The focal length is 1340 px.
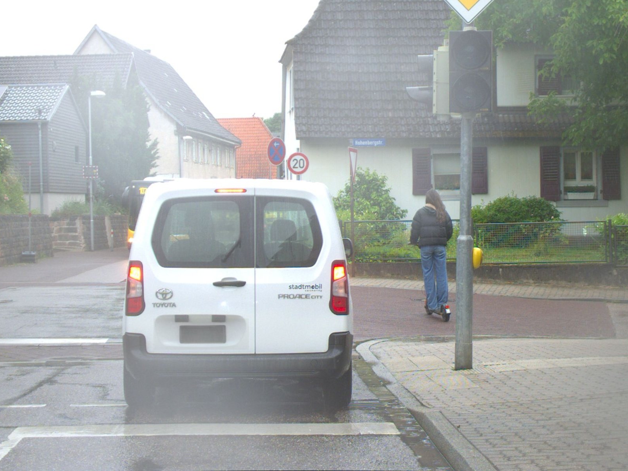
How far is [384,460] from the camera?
825 centimetres

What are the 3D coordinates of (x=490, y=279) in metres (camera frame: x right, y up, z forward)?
(3.49, -0.86, 26.56)

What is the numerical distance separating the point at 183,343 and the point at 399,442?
1.90 metres

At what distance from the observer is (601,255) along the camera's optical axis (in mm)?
31779

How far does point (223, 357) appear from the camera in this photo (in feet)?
32.7

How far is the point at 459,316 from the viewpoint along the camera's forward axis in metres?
19.0

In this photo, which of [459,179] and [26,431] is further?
[459,179]

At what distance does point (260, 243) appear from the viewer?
1000cm

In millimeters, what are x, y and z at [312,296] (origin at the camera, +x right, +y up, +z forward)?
(-13, -449, 9997)

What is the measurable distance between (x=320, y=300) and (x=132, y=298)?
1406 millimetres

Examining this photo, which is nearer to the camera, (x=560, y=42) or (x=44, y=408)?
(x=44, y=408)

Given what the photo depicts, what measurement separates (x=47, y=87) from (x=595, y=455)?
167ft

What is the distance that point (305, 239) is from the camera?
10.0 m

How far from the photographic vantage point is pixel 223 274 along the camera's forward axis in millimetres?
9984

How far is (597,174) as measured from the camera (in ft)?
132

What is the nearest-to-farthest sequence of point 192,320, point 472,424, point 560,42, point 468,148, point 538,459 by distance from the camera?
point 538,459 < point 472,424 < point 192,320 < point 560,42 < point 468,148

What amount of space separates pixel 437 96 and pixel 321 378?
12.5 feet

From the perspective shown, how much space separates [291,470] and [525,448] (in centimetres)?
142

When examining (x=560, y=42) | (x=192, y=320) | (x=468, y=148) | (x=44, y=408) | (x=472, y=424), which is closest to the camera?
(x=472, y=424)

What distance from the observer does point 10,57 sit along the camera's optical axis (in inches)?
2721

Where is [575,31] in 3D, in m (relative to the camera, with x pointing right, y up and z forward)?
(5.74, 4.43, 29.50)

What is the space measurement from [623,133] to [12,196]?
1791 cm

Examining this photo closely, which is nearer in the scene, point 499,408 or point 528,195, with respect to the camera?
point 499,408
